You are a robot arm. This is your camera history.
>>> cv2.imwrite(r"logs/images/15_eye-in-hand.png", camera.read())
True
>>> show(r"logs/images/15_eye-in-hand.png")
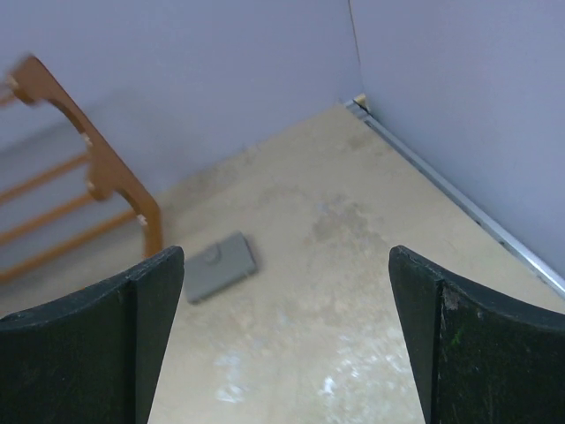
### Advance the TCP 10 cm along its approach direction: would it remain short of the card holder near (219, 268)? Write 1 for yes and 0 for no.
1

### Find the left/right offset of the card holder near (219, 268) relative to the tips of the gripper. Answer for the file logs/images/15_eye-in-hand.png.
Roughly 9.7 cm left.

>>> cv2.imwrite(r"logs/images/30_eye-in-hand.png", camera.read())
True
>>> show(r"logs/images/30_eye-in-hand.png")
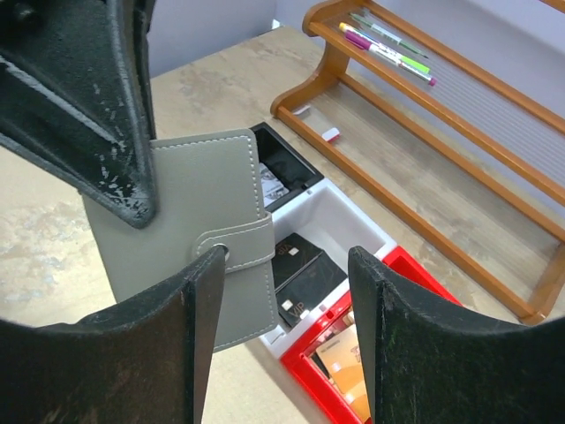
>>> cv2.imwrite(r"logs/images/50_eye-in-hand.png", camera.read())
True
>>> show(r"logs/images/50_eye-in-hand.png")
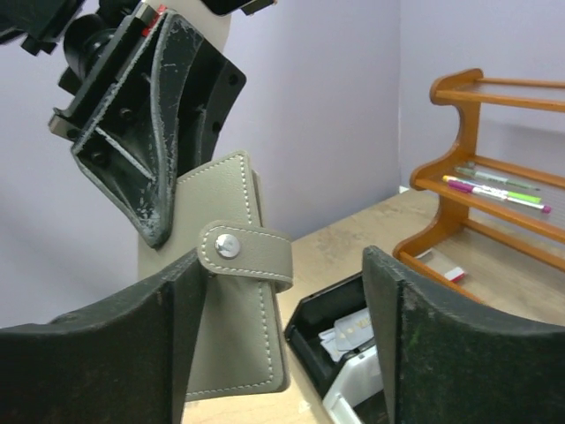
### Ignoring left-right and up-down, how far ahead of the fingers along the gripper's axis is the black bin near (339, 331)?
Around 10.5 cm to go.

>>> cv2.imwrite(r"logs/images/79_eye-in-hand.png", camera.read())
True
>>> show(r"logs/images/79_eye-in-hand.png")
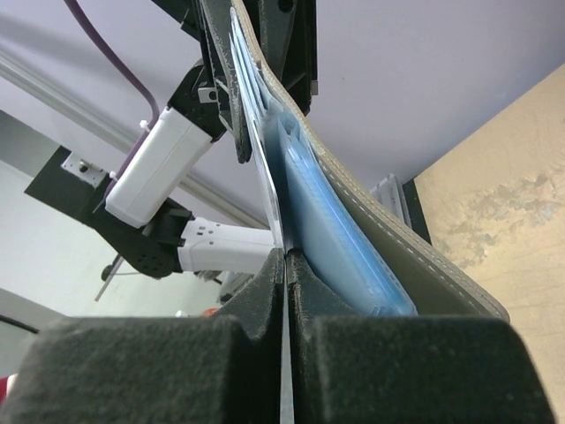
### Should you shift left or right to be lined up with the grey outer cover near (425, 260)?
I'd say right.

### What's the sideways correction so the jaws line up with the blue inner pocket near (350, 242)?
Maybe 1.9 cm right.

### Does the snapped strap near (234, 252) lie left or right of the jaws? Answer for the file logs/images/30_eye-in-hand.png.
Left, no doubt.

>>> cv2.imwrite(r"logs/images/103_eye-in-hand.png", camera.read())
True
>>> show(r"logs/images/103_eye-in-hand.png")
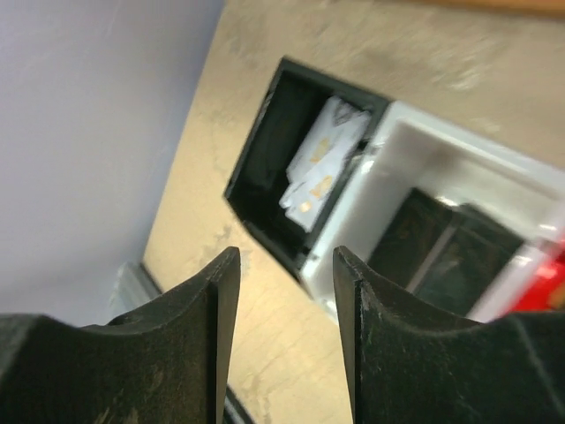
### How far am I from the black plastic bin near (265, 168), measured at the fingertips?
Distance is 20.8 cm.

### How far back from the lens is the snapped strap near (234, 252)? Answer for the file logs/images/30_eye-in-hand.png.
15.9 cm, roughly.

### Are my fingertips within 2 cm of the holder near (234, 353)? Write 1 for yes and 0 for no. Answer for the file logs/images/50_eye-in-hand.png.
0

